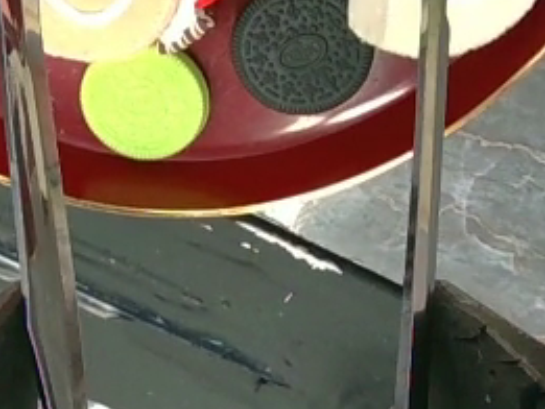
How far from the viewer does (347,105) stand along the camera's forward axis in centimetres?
28.2

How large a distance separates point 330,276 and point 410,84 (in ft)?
0.279

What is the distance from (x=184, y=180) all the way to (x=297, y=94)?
0.172ft

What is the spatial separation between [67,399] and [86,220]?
194mm

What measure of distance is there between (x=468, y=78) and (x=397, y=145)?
0.031 meters

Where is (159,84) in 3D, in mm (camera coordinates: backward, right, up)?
(-277, -39, 41)

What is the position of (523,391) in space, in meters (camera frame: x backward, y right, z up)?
(-0.097, 0.029, -0.022)

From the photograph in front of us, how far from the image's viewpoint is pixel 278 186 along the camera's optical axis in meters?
0.282

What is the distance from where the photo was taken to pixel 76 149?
0.299 metres

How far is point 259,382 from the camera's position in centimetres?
34.5

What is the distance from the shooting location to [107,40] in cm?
24.5

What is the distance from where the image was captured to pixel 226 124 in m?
0.291

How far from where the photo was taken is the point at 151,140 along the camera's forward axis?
0.288 m

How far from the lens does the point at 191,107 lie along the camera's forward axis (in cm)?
28.1

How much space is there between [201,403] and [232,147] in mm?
123

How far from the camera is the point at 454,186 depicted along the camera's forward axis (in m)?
0.300

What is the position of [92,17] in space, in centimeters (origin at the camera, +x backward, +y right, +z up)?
(-24.2, -5.4, 5.6)
